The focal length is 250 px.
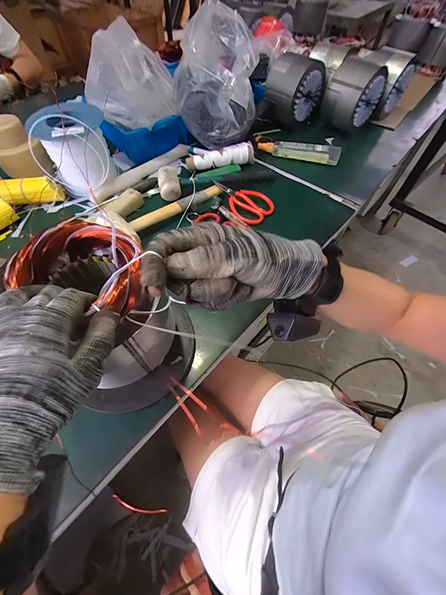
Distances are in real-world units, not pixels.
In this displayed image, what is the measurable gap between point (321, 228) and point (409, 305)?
1.016ft

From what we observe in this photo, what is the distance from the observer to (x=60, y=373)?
0.553ft

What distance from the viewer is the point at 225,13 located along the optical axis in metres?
0.500

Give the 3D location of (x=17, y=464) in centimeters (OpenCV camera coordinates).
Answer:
(-12.0, 9.7, 14.4)

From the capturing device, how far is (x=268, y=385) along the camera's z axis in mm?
566

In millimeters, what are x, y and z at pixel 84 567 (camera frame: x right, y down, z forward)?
(-407, 793, 725)

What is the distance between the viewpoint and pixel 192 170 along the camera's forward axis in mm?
632

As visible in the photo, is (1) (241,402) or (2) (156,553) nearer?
(1) (241,402)

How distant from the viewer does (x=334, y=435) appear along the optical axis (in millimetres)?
445

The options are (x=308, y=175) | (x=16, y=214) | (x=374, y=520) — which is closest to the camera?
(x=374, y=520)

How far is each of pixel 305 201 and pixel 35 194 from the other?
609mm

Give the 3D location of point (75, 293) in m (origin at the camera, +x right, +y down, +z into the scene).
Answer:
(-0.123, -0.004, 0.205)

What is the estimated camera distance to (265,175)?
2.008 feet

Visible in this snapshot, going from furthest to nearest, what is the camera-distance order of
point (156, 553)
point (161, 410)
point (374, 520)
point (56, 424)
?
1. point (156, 553)
2. point (161, 410)
3. point (374, 520)
4. point (56, 424)

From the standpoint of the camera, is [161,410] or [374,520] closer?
[374,520]

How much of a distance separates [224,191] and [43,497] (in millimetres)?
565

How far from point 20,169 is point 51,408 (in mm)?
643

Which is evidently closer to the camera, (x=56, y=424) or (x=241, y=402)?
(x=56, y=424)

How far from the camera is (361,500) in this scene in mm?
216

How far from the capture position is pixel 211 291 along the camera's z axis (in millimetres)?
185

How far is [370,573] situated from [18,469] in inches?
9.19

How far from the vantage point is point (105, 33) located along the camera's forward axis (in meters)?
0.510

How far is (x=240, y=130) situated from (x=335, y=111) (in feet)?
1.117
